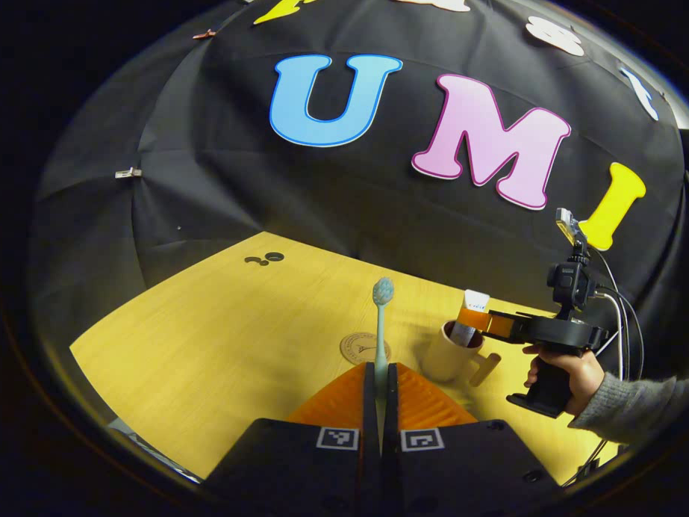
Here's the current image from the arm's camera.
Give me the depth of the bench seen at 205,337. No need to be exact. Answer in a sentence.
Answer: The depth is 34 cm.
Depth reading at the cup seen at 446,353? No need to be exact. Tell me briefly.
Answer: Roughly 31 cm.
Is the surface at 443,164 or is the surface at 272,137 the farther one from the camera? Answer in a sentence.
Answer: The surface at 272,137 lies farther out.
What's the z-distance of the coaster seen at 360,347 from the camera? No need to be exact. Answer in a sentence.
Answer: That's 40 cm.
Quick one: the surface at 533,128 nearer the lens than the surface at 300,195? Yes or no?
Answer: Yes.
